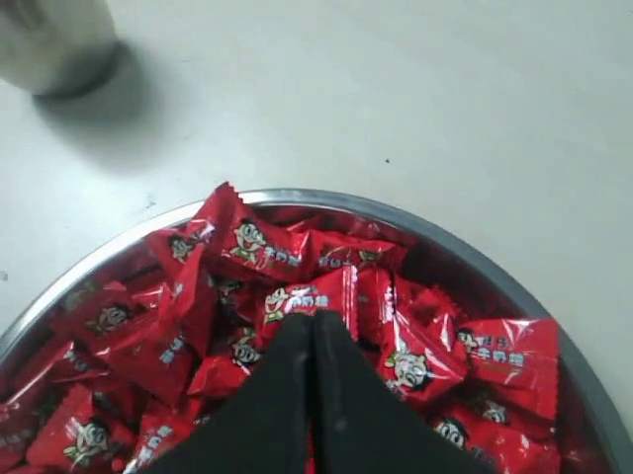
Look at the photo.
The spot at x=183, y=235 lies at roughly 0.190 metres from the camera.
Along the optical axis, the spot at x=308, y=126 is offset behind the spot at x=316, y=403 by 0.164 metres.
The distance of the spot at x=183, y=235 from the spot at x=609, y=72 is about 0.227 metres.
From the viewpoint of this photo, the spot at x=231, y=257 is 0.183 metres away.
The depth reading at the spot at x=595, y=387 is 0.153 metres.
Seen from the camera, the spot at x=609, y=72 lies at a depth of 0.253 metres.
